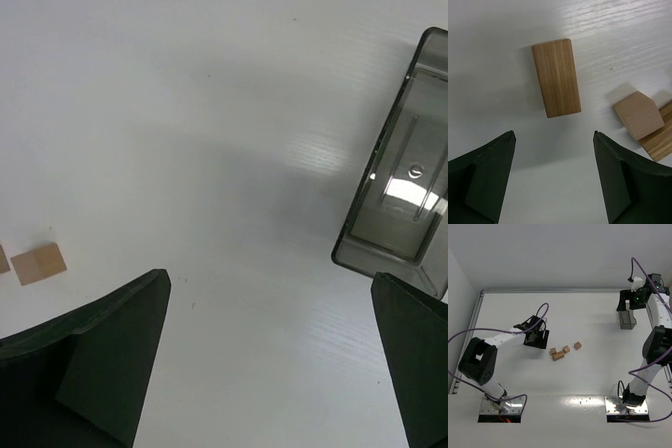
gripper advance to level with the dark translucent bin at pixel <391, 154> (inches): 6
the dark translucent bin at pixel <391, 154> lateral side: right
